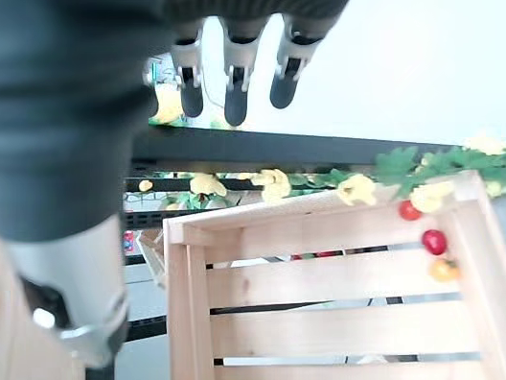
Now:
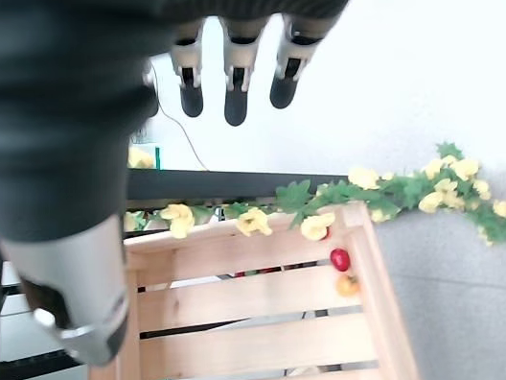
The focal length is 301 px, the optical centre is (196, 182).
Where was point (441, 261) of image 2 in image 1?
out of view
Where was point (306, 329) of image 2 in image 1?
[393, 315]
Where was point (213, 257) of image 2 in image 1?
[284, 236]
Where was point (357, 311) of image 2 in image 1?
[455, 298]
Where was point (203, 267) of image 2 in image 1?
[275, 246]
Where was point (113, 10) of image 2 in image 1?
on the gripper
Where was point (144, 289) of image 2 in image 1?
[212, 266]
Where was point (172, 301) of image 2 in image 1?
[242, 280]
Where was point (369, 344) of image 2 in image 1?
[471, 335]
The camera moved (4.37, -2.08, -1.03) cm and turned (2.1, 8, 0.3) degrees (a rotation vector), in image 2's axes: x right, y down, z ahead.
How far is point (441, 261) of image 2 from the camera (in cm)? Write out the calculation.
Same point in image 1: out of view, so can't triangulate
Estimated depth: about 60.5 cm
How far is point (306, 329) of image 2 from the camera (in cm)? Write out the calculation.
Same point in image 1: (393, 315)
Lens distortion: small
Corrected for the turn = (393, 315) rotated by (-2.1, -8, -0.3) degrees = (341, 317)
Parallax in x = 341 - 306 = 35 px
Pixels from centre = 341 - 196 = 145 px
Depth = (focal length * move right - pixels from centre * move ahead) / parallax = (301 * 4.37 - 145 * (-1.03)) / 35 = (1315.37 - (-149.35)) / 35 = 1464.72 / 35 = 41.8 cm
